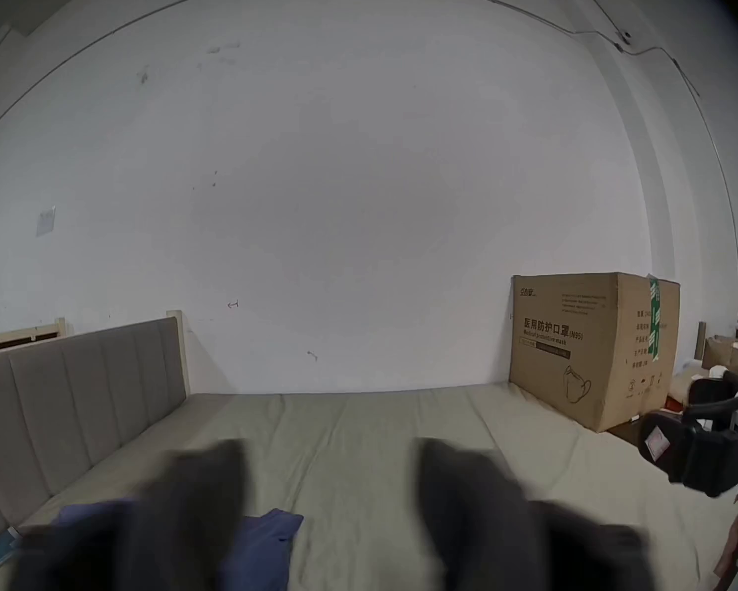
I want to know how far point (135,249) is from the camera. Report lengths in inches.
Approximately 40.2in

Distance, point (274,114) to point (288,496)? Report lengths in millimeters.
Approximately 1441mm

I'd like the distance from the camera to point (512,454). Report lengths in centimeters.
Approximately 61.0cm

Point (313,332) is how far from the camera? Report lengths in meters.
Approximately 1.130m

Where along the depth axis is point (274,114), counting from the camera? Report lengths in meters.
Approximately 1.101m

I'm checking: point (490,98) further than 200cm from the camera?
No

